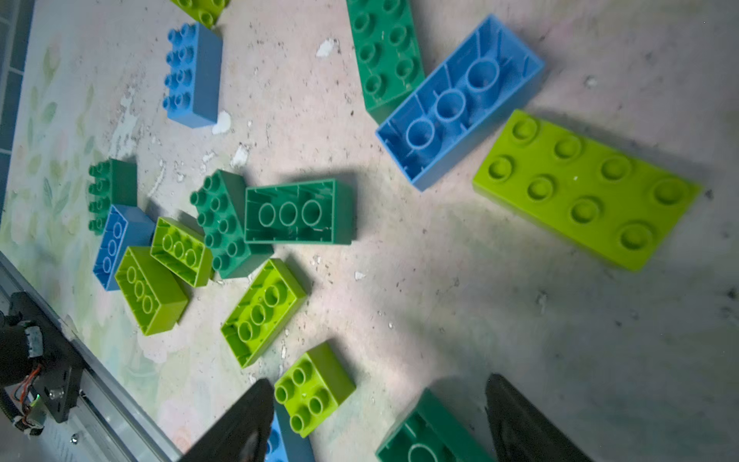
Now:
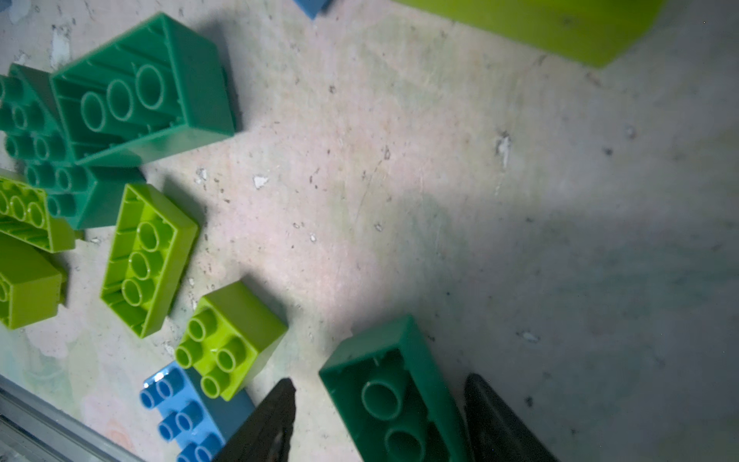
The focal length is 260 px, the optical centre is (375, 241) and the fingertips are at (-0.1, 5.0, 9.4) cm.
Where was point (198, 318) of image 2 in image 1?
[301, 368]
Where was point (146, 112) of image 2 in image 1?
[304, 226]
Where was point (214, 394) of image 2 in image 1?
[298, 430]
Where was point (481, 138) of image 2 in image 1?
[526, 290]
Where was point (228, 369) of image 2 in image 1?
[315, 413]
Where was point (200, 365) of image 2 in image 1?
[288, 403]
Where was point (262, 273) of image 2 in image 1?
[345, 340]
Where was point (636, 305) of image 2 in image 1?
[638, 442]
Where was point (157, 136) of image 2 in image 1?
[307, 242]
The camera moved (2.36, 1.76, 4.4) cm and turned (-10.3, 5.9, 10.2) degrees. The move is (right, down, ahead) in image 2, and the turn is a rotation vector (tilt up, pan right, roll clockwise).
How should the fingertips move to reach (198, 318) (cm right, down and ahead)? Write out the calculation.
Match in image 1: (301, 368)
Lens distortion: small
Corrected for the turn = (301, 368) rotated by (10.3, -5.9, -10.2) degrees = (297, 330)
Disparity in x = 297 − 198 = 99 px
Pixels from centre = 297 − 375 = -78 px
Depth = (focal length × move right − pixels from centre × move ahead) / disparity = (260 × 2.36 − (-78) × 4.4) / 99 = (613.6 − (-343.2)) / 99 = 956.8 / 99 = 9.7 cm
Right of the camera ≈ -6.6 cm
Down from the camera ≈ 2.7 cm
Offset = (right, down, depth) − fingertips = (-6.6, 2.7, 9.7) − (-0.1, 5.0, 9.4) = (-6.5, -2.3, 0.3) cm
Between the fingers? no
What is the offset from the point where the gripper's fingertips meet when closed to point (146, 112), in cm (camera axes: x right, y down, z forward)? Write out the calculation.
Match in image 1: (304, 226)
Lens distortion: small
Corrected for the turn = (304, 226) rotated by (10.3, -5.9, -10.2) degrees = (266, 193)
Disparity in x = 266 − 146 = 120 px
Pixels from centre = 266 − 375 = -109 px
Depth = (focal length × move right − pixels from centre × move ahead) / disparity = (260 × 2.36 − (-109) × 4.4) / 120 = (613.6 − (-479.6)) / 120 = 1093.2 / 120 = 9.1 cm
Right of the camera ≈ -8.0 cm
Down from the camera ≈ -4.2 cm
Offset = (right, down, depth) − fingertips = (-8.0, -4.2, 9.1) − (-0.1, 5.0, 9.4) = (-7.9, -9.2, -0.3) cm
Between the fingers? no
